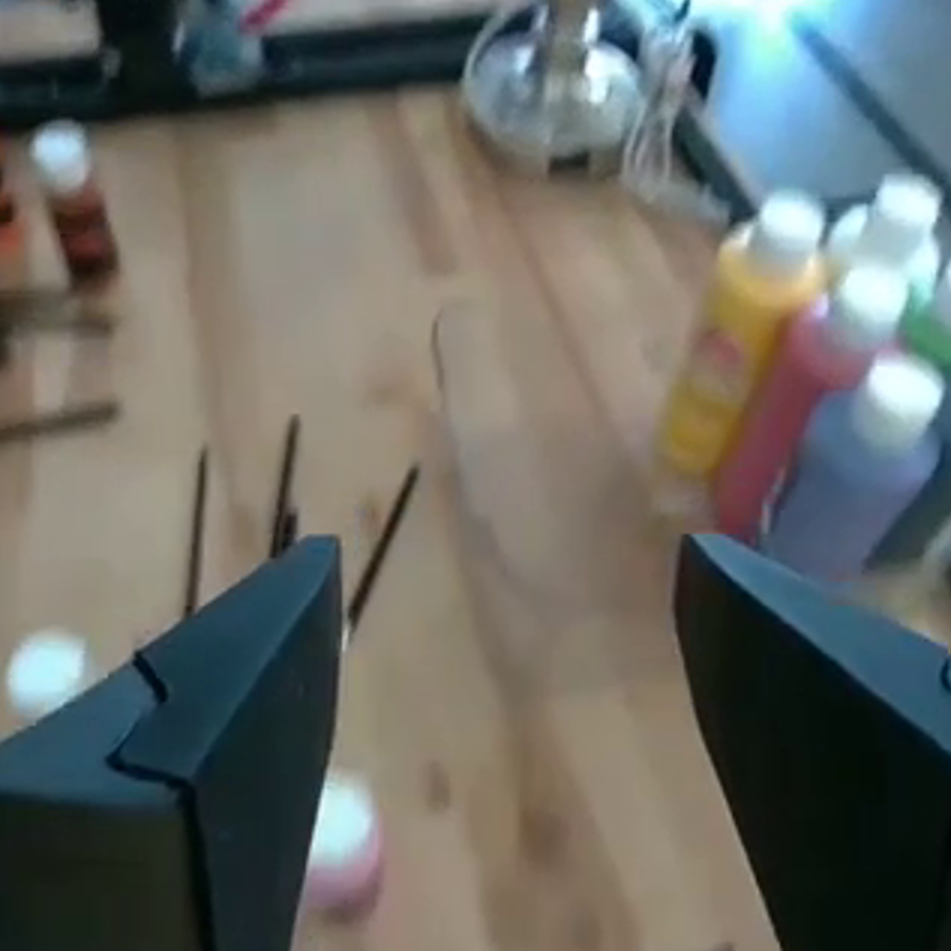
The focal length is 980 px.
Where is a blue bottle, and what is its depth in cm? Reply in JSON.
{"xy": [868, 454], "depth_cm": 36.7}
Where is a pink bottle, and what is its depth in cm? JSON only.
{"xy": [841, 334], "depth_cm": 39.4}
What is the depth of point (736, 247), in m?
0.439
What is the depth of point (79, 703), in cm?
6.8
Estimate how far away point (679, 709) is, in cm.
45.1
